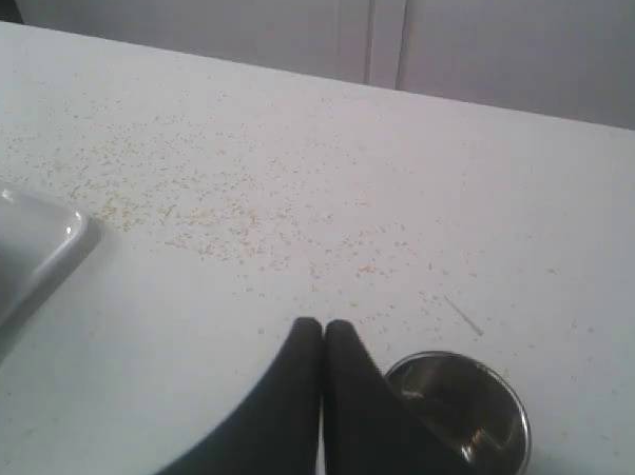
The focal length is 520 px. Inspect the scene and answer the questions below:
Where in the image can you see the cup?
[462, 411]

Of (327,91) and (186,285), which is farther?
(327,91)

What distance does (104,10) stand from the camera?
105.6 centimetres

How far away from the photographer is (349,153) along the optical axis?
1.589ft

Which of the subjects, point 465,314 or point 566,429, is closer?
point 566,429

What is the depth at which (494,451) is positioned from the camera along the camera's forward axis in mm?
238

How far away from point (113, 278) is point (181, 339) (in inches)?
3.11

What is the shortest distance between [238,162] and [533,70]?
0.65 metres

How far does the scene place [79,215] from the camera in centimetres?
43.0

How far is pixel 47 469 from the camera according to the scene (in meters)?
0.30

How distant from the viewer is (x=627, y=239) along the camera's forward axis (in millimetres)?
406

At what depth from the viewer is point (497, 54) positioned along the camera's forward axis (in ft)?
2.94

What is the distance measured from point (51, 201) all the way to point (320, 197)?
0.23 metres

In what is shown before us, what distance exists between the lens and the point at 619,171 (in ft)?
1.51

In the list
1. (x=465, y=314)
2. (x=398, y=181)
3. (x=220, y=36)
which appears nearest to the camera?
(x=465, y=314)

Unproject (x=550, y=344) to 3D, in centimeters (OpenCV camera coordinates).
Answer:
(15.2, 7.0, 34.4)

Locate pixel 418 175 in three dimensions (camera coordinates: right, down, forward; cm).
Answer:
(9.0, -5.6, 46.1)

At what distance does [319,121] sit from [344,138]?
0.04m
